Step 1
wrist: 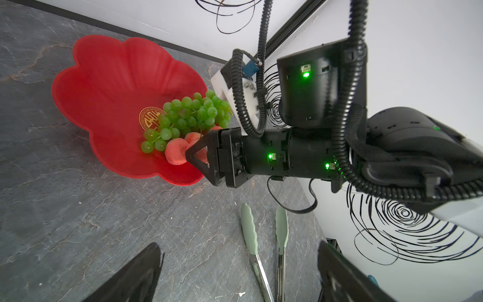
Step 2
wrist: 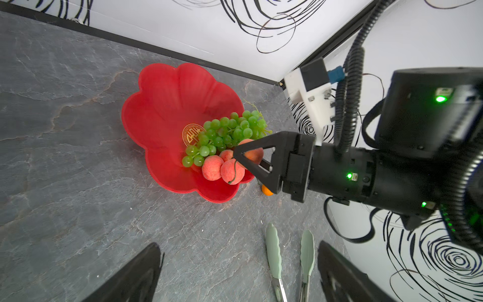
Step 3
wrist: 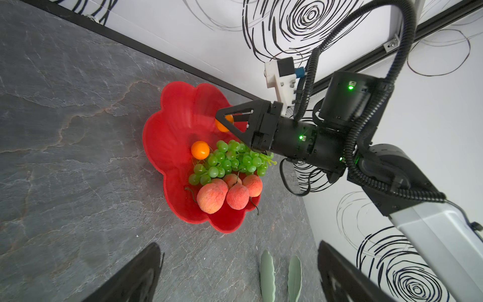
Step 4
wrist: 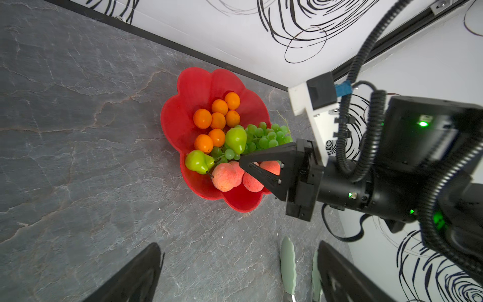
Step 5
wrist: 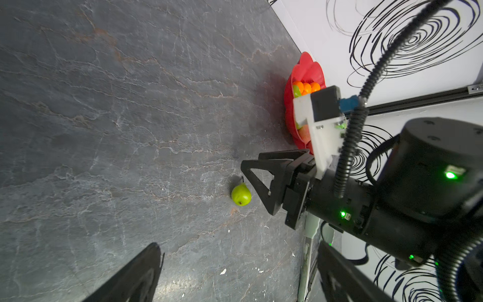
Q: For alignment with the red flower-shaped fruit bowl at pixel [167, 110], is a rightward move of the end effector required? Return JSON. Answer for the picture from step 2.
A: {"answer": false}
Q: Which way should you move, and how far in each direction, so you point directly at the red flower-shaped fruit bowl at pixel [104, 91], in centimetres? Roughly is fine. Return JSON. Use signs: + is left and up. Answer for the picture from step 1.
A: {"left_cm": 20, "up_cm": 5}
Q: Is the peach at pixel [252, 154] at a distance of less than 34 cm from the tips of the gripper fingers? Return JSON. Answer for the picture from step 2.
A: {"answer": true}
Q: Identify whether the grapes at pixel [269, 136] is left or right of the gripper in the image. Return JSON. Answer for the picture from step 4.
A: {"answer": "right"}
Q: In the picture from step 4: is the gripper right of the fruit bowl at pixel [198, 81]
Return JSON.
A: {"answer": true}
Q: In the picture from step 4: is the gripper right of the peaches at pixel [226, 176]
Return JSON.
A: {"answer": true}
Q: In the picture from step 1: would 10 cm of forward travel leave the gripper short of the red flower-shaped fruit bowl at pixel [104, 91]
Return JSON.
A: {"answer": true}
